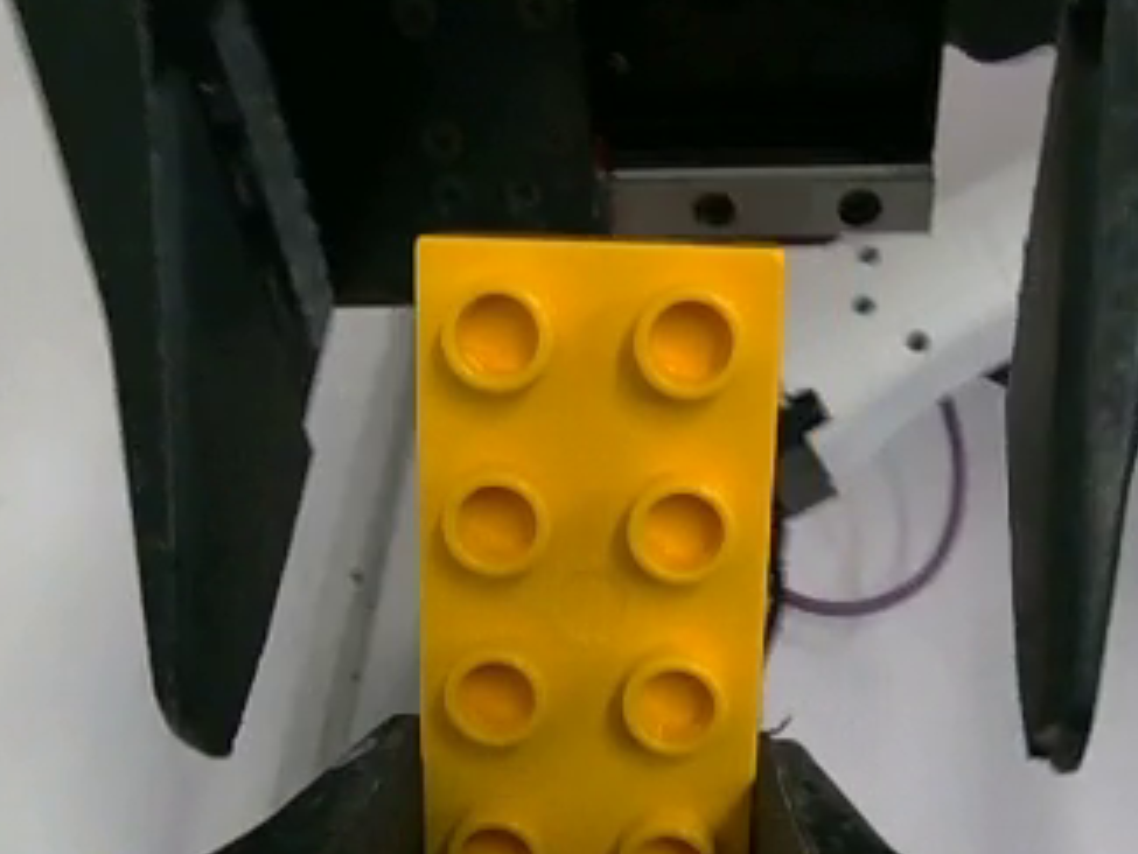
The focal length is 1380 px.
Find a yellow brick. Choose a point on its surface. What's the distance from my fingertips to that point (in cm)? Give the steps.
Where the fingertips would meet: pixel (588, 765), depth ≈ 14.9 cm
Yellow brick: pixel (593, 372), depth ≈ 12.4 cm
Forward = object depth − fingertip depth = 12.4 − 14.9 = -2.5 cm
Right of the fingertips ≈ 0.2 cm
Down from the fingertips ≈ -3.8 cm
Straight-line distance = √(forward² + right² + down²) = √((-2.5)² + 0.2² + (-3.8)²) = 4.6 cm
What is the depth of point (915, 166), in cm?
18.7
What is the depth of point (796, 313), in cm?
46.3
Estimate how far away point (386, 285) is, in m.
0.196
